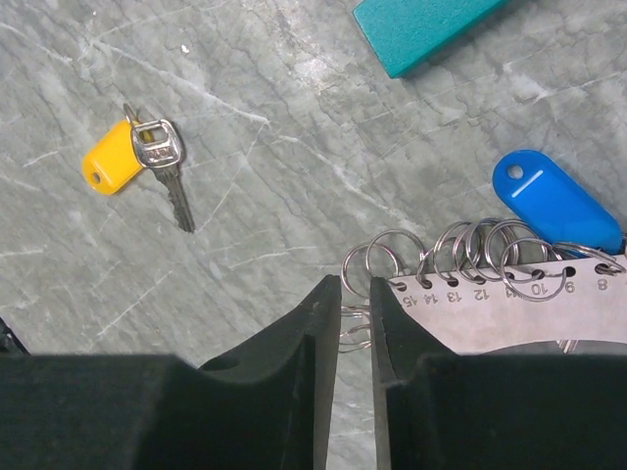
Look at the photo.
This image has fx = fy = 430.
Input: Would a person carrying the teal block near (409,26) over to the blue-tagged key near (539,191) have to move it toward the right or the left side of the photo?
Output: right
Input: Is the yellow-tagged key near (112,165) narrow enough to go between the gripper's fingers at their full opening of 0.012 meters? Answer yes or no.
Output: no
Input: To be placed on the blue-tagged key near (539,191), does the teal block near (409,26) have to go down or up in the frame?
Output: down
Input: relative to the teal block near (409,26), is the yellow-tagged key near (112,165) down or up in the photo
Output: down
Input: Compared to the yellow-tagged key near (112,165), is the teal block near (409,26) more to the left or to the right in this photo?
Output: right
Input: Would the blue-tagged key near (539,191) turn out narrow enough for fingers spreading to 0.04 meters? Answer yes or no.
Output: yes
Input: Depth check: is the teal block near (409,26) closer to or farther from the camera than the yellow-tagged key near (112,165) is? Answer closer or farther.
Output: closer
